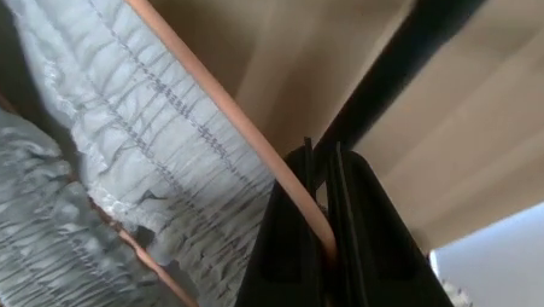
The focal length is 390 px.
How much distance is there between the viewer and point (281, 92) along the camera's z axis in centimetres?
57.9

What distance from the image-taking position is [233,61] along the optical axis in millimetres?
514

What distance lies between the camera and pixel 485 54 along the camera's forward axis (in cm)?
53.9

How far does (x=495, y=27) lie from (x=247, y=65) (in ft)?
1.055

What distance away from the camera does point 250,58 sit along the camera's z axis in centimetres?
50.9

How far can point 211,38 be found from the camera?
1.564 feet

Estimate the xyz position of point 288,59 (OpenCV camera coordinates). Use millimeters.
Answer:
(22, -120, 514)

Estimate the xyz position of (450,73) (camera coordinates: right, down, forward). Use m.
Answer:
(0.262, -0.118, 0.572)

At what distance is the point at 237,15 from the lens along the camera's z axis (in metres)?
0.443

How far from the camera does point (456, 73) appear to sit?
57.1 centimetres

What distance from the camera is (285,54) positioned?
0.506m

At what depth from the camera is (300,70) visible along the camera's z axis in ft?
1.758

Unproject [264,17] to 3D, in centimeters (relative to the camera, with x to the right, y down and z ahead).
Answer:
(-0.8, -15.0, 44.5)
